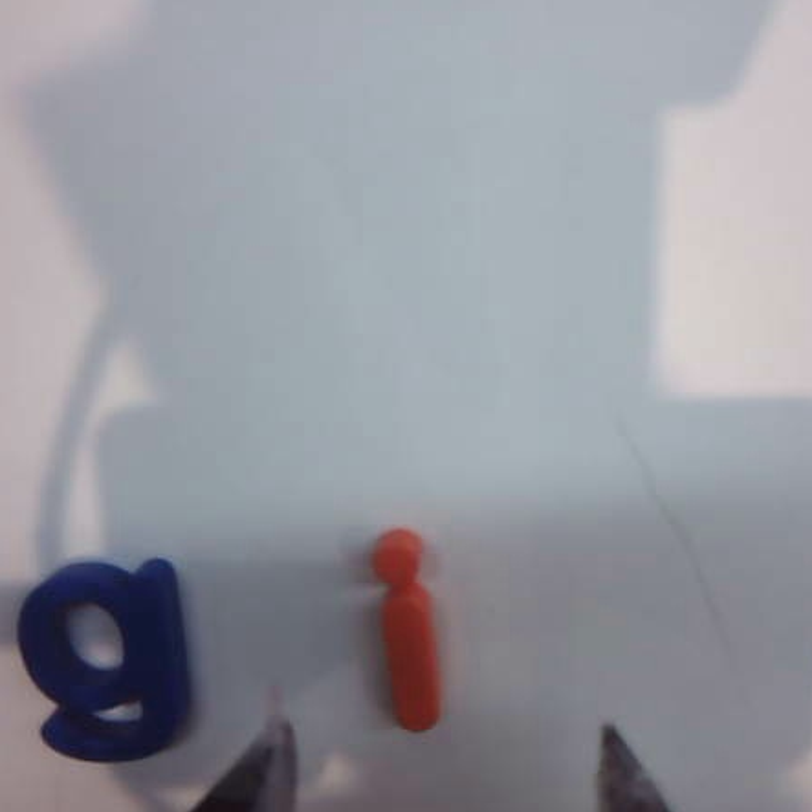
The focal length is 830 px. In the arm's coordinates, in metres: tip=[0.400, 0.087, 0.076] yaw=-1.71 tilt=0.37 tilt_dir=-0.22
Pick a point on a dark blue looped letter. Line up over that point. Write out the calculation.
Dark blue looped letter: pixel (140, 600)
Spot straight below the gripper: (461, 603)
Gap right in the image ≈ -0.049 m
Gap up in the image ≈ 0.003 m
Image right, in the arm's axes = (cos(yaw), sin(yaw)) = (cos(-1.71), sin(-1.71)) = (-0.139, -0.990)
Image up, in the arm's axes = (-sin(yaw), cos(yaw)) = (0.990, -0.139)
Move = gap right × image right + gap up × image up = -0.049 × (-0.139, -0.990) + 0.003 × (0.990, -0.139) = (0.010, 0.048) m
Target = tip + move = (0.400, 0.087) + (0.010, 0.048) = (0.410, 0.135) m
Length of the move = √(0.010² + 0.048²) = 0.049 m
Lined up to begin with (within 0.02 m)? 0.049 ≥ 0.02, so no
